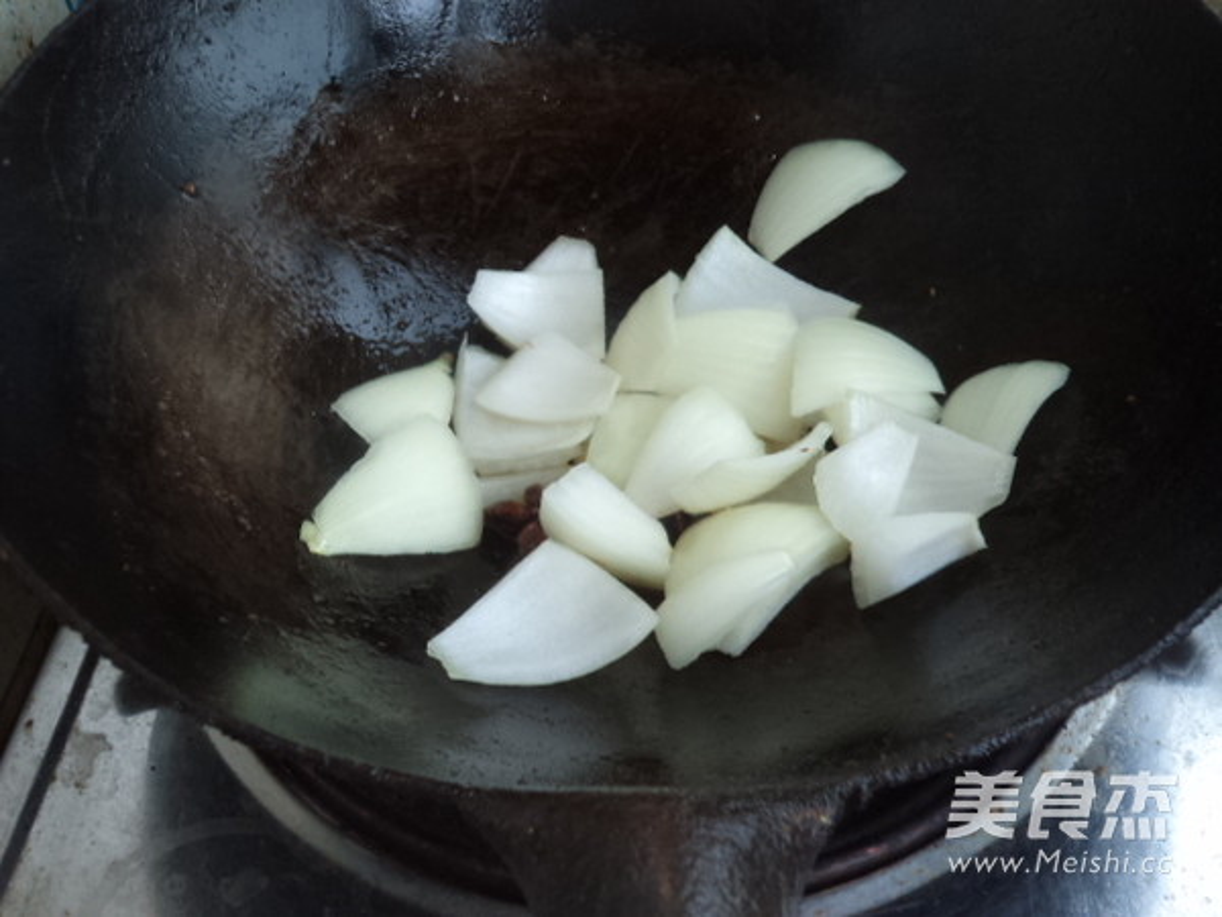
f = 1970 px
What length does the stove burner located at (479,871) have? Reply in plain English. Probably 7.3 inches.
